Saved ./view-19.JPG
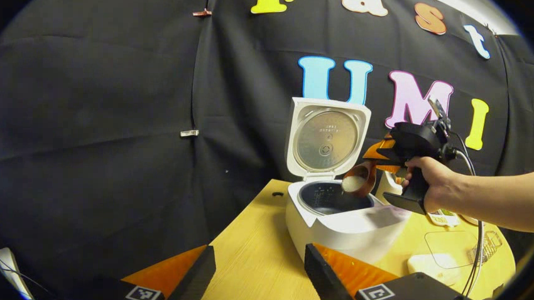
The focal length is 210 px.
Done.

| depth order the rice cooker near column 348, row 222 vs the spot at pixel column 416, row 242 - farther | The spot at pixel column 416, row 242 |
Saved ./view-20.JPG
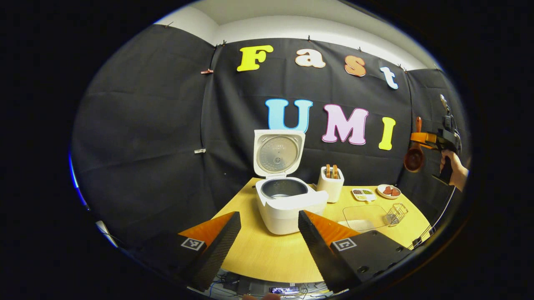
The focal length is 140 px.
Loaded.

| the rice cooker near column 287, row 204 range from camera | 39.0 centimeters |
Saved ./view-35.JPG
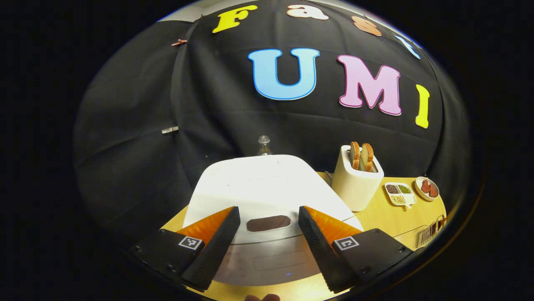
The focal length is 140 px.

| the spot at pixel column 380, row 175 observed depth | 26.3 centimeters |
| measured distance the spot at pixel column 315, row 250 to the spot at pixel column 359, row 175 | 27.9 centimeters |
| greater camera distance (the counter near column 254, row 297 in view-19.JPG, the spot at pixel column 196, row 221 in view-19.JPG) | The spot at pixel column 196, row 221 in view-19.JPG |
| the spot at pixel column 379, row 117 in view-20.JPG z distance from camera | 68.5 centimeters |
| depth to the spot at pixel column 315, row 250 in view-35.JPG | 7.7 centimeters |
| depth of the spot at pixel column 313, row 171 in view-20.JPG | 93.8 centimeters |
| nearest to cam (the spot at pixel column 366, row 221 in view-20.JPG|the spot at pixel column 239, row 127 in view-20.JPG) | The spot at pixel column 366, row 221 in view-20.JPG |
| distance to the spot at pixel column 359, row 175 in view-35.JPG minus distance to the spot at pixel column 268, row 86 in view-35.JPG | -24.8 centimeters |
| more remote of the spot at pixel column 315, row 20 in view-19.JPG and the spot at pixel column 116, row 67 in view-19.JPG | The spot at pixel column 315, row 20 in view-19.JPG |
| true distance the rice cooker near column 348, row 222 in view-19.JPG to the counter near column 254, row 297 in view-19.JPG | 25.5 centimeters |
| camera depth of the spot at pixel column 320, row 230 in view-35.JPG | 9.3 centimeters |
